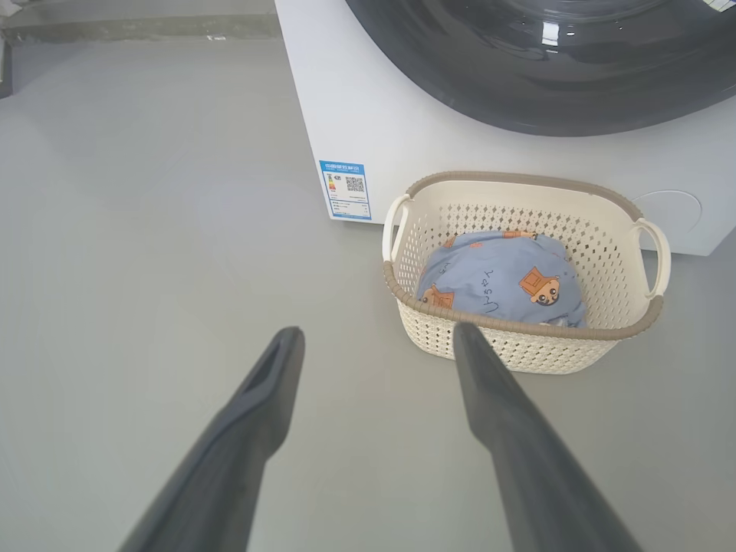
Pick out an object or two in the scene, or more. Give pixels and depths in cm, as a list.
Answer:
- clothes (497, 284): 44.4 cm
- grey floor (92, 307): 58.2 cm
- blue label sticker (345, 190): 55.6 cm
- basket (512, 348): 38.2 cm

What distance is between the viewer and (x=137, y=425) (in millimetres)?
467

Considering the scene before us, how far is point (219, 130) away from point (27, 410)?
617mm

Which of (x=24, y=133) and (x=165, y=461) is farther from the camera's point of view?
(x=24, y=133)

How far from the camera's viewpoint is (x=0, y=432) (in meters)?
0.477

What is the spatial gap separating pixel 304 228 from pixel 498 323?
0.394 meters

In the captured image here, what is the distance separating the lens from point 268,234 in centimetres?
63.8

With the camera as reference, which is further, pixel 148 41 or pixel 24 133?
pixel 148 41

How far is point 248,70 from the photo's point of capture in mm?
1011

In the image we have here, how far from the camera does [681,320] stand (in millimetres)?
470

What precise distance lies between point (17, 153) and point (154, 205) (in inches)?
18.30

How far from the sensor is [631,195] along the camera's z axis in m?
0.450

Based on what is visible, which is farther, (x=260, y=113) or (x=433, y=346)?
(x=260, y=113)

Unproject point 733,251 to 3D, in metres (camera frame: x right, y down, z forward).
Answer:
(0.546, -0.036, 0.522)

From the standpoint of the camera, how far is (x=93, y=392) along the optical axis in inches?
19.59

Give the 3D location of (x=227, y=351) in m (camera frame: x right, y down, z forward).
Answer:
(-0.186, 0.101, 0.517)

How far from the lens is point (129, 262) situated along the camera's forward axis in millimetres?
630

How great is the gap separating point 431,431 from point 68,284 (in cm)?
59.8
